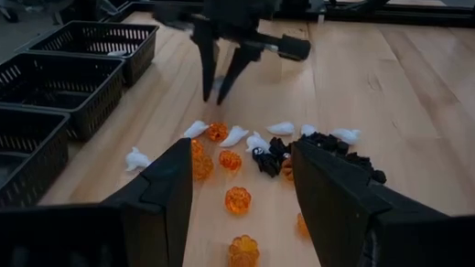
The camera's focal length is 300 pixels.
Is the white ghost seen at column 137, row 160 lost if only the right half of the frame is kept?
yes
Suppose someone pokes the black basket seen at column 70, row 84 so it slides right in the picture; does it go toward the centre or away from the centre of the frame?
toward the centre
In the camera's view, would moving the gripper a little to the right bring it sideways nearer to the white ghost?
no
